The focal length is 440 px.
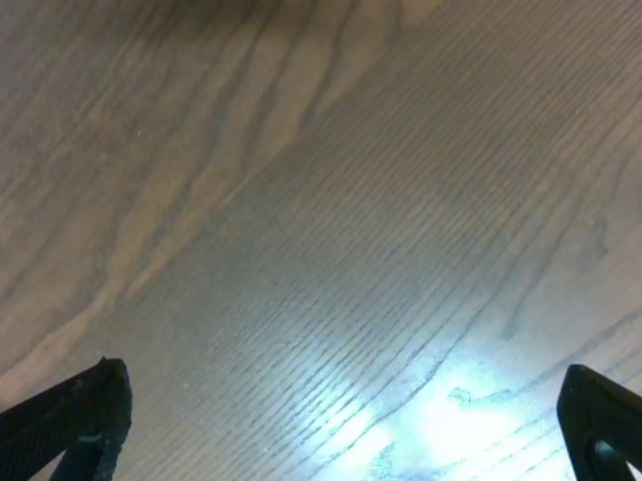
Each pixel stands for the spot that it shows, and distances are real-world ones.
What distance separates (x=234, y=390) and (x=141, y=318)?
0.235 ft

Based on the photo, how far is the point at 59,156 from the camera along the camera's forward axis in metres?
0.25

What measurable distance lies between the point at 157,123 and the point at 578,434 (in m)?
0.24

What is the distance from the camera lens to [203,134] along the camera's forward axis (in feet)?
0.81

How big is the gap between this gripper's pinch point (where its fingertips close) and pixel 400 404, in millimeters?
197

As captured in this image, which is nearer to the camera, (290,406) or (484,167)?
(484,167)

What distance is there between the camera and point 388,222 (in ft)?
0.83

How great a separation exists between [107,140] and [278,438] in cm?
20.6

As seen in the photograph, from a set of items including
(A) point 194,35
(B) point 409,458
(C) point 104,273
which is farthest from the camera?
(B) point 409,458

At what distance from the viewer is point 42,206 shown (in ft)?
0.83

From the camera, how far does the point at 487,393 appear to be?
0.27m

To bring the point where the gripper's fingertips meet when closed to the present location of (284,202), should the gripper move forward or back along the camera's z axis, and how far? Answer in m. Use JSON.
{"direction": "forward", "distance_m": 0.157}

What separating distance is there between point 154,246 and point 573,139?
252 mm

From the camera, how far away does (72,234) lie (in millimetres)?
256

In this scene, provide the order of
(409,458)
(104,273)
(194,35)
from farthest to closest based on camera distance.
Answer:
(409,458)
(104,273)
(194,35)

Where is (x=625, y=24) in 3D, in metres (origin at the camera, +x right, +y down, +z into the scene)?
(0.173, -0.123, 0.235)

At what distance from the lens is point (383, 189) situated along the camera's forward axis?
251 millimetres

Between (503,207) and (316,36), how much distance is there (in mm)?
145

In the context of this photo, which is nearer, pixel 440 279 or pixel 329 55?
pixel 329 55

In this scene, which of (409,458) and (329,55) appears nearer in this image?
(329,55)

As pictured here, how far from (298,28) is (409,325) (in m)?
0.18

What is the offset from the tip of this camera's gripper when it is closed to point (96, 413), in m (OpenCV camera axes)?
(-0.048, -0.001, -0.009)

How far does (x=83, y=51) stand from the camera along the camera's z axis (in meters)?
0.24

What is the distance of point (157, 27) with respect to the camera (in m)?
0.24

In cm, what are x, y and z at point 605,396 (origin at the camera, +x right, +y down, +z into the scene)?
(5.3, 2.9, 7.7)

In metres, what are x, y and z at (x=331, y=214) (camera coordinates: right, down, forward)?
(0.006, -0.015, 0.253)

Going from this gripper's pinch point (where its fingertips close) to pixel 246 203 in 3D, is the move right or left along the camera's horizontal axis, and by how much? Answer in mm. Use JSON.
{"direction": "left", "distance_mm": 47}
